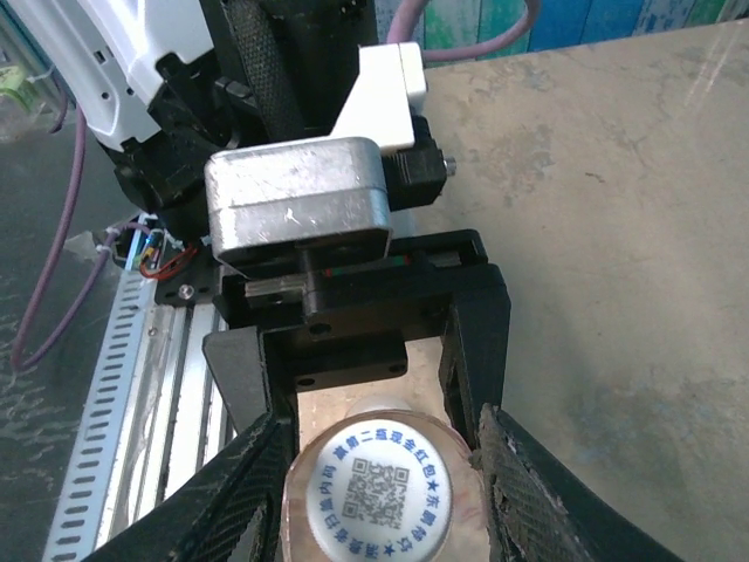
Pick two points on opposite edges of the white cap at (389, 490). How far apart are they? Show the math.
Actual size: about 2.9 cm
Opposite edges: (307, 490), (451, 490)
Size in pixels = 451 - 307 = 144 px
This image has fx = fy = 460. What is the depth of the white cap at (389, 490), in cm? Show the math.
Depth = focal length * actual size / size in pixels = 460 * 2.9 / 144 = 9.3 cm
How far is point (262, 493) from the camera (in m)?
0.08
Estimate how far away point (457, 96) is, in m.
0.60
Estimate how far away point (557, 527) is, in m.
0.06
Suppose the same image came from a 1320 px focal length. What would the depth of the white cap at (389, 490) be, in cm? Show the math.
Depth = focal length * actual size / size in pixels = 1320 * 2.9 / 144 = 26.6 cm
